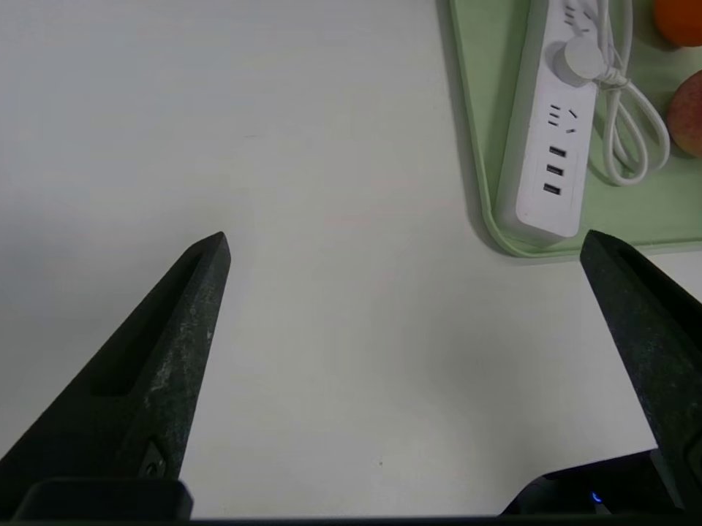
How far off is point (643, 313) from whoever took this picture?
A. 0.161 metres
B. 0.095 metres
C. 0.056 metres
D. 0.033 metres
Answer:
B
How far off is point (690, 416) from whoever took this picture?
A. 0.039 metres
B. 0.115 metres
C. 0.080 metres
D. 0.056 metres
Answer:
C
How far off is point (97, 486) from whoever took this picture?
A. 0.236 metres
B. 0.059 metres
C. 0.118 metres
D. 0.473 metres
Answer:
B
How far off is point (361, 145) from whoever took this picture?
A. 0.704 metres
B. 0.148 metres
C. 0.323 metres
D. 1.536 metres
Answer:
C
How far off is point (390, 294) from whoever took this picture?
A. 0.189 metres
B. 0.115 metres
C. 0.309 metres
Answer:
C
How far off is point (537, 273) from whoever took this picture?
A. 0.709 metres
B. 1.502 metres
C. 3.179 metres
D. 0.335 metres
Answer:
D
